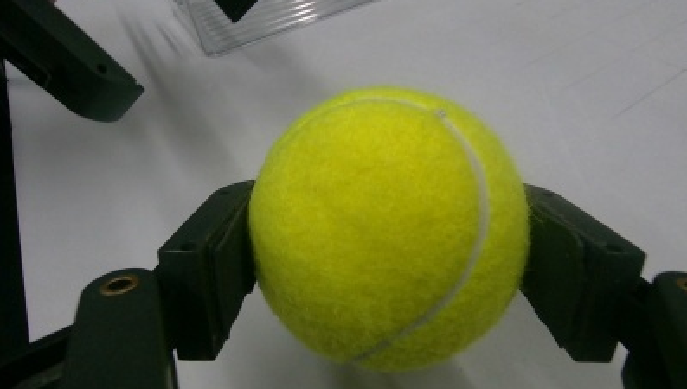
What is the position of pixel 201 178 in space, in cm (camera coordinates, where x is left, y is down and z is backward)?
(6.9, -0.8, -18.4)

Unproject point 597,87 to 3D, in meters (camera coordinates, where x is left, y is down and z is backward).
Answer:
(-0.144, -0.061, -0.209)

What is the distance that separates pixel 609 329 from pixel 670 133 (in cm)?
17.2

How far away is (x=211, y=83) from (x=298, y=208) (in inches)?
8.19

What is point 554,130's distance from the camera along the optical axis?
0.620 feet

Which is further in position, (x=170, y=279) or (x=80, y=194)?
(x=80, y=194)

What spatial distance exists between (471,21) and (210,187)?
216 millimetres

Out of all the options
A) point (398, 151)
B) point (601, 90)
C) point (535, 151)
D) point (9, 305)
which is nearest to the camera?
point (398, 151)

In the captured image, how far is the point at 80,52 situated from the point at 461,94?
179 mm

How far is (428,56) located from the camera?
243mm

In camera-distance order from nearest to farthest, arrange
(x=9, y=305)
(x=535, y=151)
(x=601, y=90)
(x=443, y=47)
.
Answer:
(x=9, y=305), (x=535, y=151), (x=601, y=90), (x=443, y=47)

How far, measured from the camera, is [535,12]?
0.890 ft

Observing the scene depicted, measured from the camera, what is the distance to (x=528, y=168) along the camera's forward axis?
0.173 m

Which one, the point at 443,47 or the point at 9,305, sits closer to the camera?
the point at 9,305

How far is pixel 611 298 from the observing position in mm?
65

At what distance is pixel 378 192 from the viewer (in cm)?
5.5

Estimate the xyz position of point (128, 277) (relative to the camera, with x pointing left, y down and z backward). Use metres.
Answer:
(0.036, 0.014, -0.063)

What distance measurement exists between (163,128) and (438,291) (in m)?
0.200

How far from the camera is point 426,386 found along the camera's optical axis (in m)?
0.117

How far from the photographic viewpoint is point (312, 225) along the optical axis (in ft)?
0.187

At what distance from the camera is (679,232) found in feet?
0.478

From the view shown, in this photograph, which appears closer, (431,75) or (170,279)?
(170,279)

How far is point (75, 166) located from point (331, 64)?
0.511 ft
